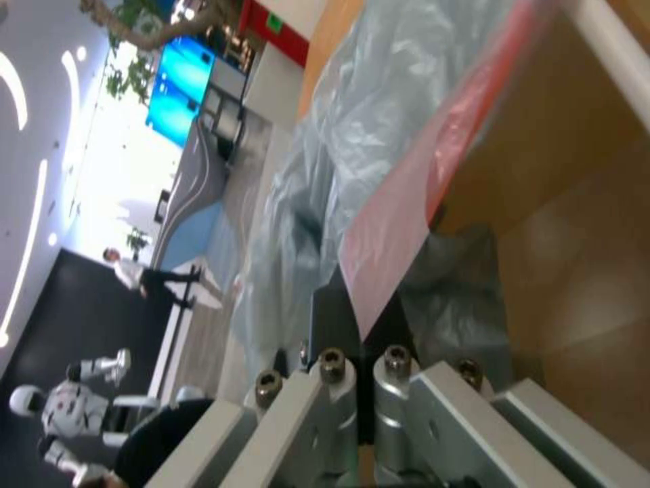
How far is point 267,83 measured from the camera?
107.7 cm
